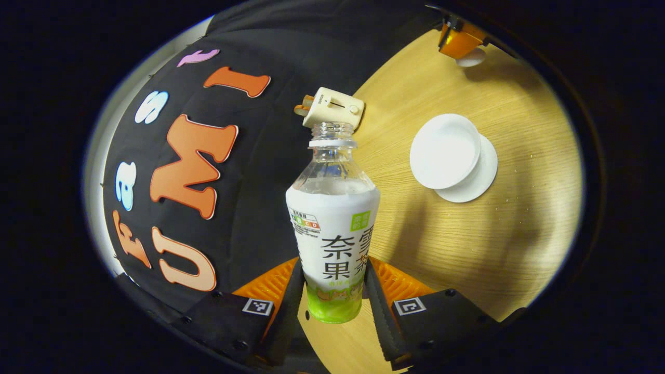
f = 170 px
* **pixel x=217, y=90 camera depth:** 43.8 cm
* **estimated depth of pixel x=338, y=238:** 8.4 cm
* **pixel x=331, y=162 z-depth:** 9.2 cm
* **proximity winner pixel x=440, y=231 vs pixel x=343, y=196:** pixel x=343, y=196
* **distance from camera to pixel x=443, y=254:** 13.1 cm
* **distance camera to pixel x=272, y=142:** 55.5 cm
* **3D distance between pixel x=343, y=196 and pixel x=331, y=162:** 2.6 cm
